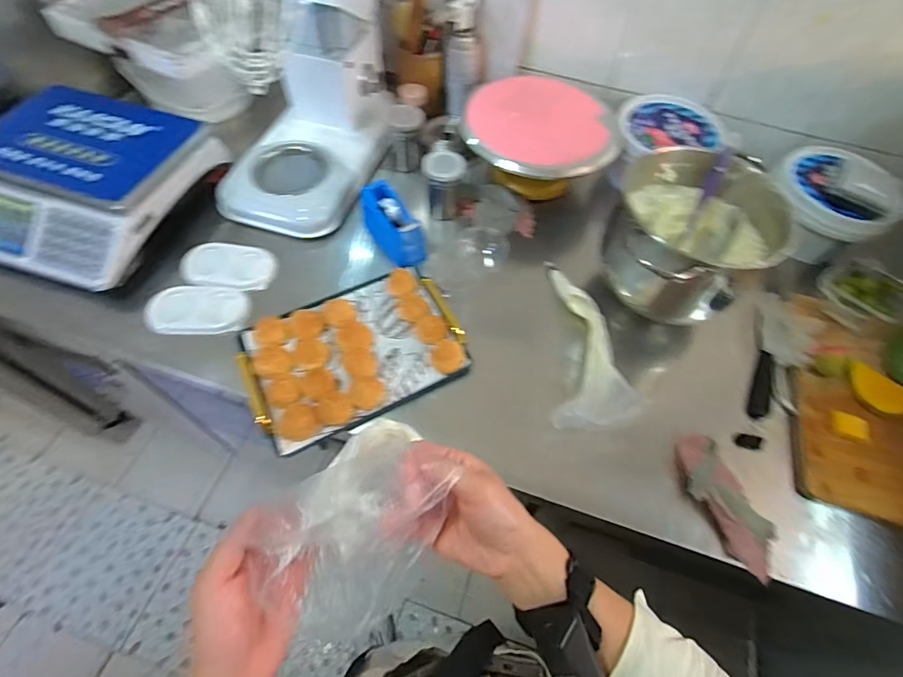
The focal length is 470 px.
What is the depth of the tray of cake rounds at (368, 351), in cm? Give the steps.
Edges: (248, 398), (452, 313)
Actual size: about 33.2 cm
Apparent size = sqrt((452 - 248)^2 + (398 - 313)^2) = 221 px
Depth = focal length * actual size / apparent size = 470 * 33.2 / 221 = 70.6 cm
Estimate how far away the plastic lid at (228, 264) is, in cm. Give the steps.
Edges: (181, 260), (277, 272)
Actual size: about 16.4 cm
Apparent size = sqrt((277 - 181)^2 + (272 - 260)^2) = 97 px
Depth = focal length * actual size / apparent size = 470 * 16.4 / 97 = 79.5 cm
